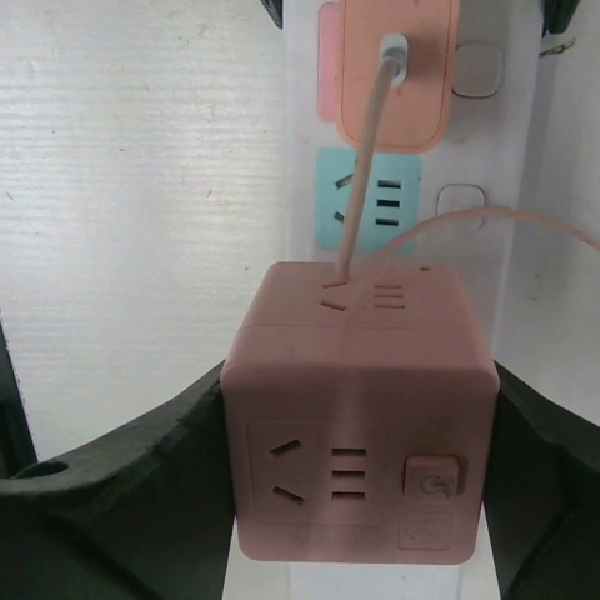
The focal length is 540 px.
(1) gripper aperture needed for the pink cube plug @ (359,413)? In centimeters, please. Round it.
Solution: About 6 cm
(2) What distance separates the pink cube plug @ (359,413) from the camera? In centimeters, please. Round it.
Solution: About 11 cm
